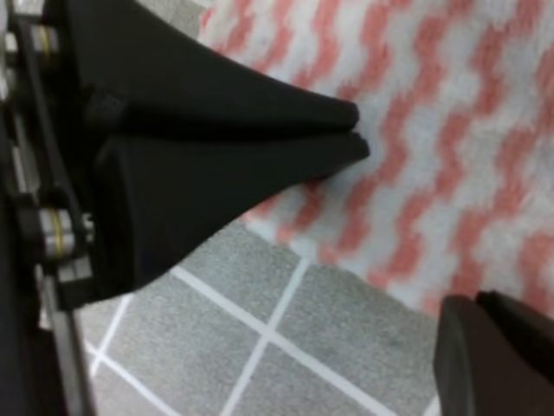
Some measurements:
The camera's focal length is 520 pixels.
Judging from the image, how far is the striped cloth at pixel x=449, y=130 from the spot at x=322, y=146 (m)? 0.034
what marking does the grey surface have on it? a grid of white lines
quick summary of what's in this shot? Black gripper fingers are at a red and white striped cloth lying on a grey surface with a grid of white lines.
Quick one: depth of the spot at x=421, y=289 (m)? 0.134
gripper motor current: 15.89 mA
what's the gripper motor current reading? 15.89 mA
Checking: how far is the spot at x=430, y=185 from my camera right now (m)? 0.134
Compute the depth of the striped cloth at pixel x=449, y=130 in camera coordinates. Use m. 0.133
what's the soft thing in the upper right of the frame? It's a piece of fabric, likely a cloth or towel.
